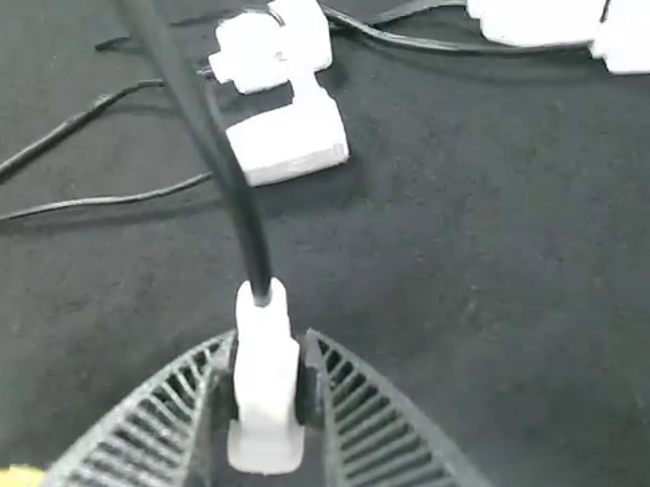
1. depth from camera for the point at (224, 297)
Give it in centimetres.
25.2
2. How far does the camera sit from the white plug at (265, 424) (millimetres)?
124
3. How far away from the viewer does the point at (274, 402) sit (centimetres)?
12.2
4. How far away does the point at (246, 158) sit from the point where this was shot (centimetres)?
25.5
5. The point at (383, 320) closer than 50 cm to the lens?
yes
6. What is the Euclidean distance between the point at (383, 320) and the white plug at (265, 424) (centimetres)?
12.0
